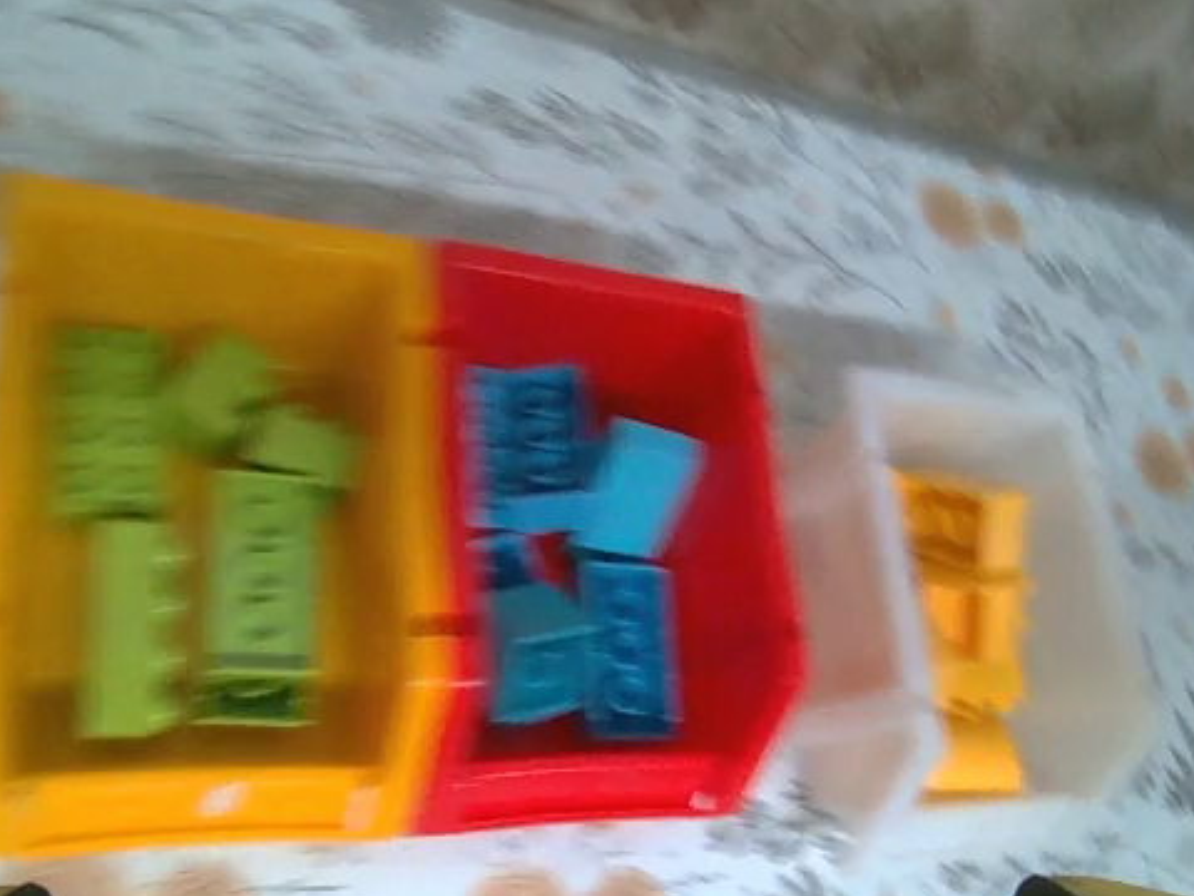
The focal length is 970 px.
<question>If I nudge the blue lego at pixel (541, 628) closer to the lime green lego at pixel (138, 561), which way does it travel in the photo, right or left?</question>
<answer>left</answer>
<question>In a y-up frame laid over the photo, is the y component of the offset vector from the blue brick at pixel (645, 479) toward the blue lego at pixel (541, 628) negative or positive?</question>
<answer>negative</answer>
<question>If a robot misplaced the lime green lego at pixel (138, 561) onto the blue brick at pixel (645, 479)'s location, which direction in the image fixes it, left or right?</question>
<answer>left</answer>
